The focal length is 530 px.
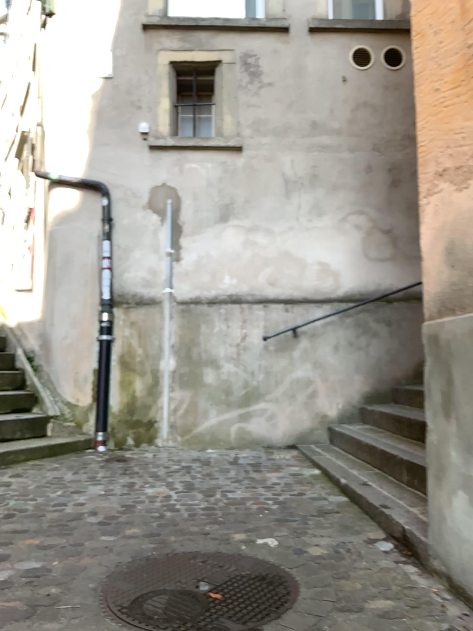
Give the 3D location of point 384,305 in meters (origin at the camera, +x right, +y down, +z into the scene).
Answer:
(1.38, -0.08, 4.97)

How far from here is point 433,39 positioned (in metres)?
2.06

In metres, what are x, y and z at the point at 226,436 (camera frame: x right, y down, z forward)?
(-0.09, 1.07, 4.62)

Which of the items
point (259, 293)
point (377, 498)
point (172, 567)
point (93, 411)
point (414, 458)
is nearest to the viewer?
point (172, 567)

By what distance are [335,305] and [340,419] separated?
1041 millimetres

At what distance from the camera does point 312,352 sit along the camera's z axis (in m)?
4.84

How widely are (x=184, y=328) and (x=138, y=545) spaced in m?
2.69

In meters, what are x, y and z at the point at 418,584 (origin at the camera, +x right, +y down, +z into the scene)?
(0.65, 0.97, 1.90)

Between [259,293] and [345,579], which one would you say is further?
[259,293]

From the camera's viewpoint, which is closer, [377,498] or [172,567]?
[172,567]

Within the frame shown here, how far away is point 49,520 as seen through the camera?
2.66m

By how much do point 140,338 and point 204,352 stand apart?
1.97ft

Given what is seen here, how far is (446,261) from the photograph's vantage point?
6.26ft

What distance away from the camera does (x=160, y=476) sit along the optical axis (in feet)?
11.5

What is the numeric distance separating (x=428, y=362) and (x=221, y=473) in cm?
196

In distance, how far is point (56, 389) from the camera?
188 inches

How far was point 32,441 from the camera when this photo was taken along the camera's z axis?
412 centimetres

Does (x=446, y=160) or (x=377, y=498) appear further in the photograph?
(x=377, y=498)

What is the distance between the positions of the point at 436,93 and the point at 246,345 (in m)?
3.10

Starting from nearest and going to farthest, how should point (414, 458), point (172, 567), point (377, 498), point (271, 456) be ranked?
point (172, 567)
point (377, 498)
point (414, 458)
point (271, 456)

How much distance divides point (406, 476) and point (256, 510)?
87 cm

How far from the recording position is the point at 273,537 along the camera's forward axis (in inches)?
94.5

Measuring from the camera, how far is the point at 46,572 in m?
2.07
